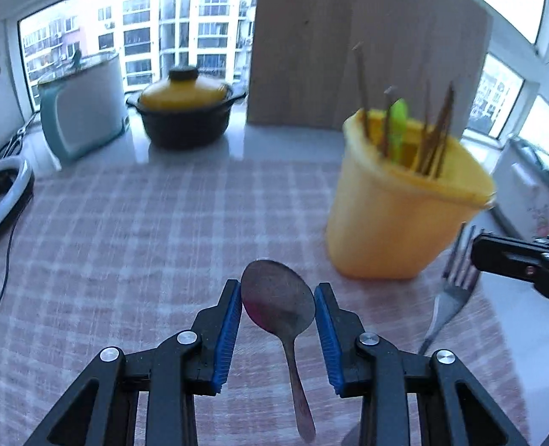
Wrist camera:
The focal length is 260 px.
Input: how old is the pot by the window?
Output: can't tell from the photo
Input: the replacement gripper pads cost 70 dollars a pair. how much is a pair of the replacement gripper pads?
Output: a pair costs 70 dollars.
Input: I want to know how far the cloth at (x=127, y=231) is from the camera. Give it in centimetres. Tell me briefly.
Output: It's about 25 centimeters away.
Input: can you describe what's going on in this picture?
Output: a robot gripper is holding a spoon above a checked tablecloth, with a yellow container of utensils, a lidded pot and a window looking out on buildings behind it.
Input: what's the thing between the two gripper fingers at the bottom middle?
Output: a dark spoon
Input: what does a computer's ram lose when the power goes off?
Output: the data stored in it
